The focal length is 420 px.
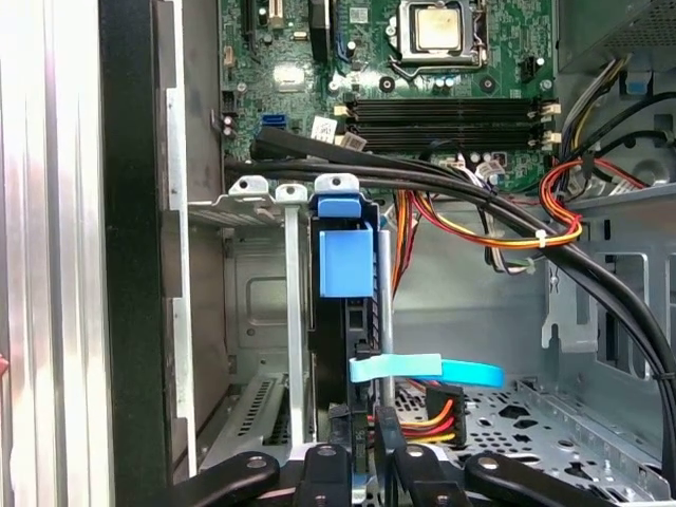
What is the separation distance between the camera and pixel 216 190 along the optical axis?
28.2 centimetres

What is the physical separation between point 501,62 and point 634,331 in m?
0.21

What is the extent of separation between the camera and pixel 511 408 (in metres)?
0.28

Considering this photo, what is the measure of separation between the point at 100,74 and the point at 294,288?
0.335 ft

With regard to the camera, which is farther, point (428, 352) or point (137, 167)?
point (428, 352)

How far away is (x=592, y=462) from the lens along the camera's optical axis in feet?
0.69

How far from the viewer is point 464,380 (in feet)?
0.52

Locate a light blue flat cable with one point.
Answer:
[423,370]

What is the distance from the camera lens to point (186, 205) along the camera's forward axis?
5.99 inches

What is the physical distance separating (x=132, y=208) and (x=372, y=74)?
0.22 meters

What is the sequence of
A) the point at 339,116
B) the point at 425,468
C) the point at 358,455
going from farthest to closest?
1. the point at 339,116
2. the point at 358,455
3. the point at 425,468

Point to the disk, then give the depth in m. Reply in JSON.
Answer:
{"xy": [345, 263], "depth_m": 0.163}

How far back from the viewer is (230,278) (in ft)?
1.02

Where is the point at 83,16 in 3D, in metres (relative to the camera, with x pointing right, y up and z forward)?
(-0.193, 0.183, 0.313)

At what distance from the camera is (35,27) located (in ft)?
1.02

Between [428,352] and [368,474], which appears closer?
[368,474]

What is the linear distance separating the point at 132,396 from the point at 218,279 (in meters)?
0.15

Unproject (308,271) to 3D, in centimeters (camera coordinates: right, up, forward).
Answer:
(-1.2, -0.5, 16.9)

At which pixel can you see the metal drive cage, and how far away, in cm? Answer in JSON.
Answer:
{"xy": [254, 191], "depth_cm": 16.1}

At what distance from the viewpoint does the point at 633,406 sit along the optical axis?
0.24 metres
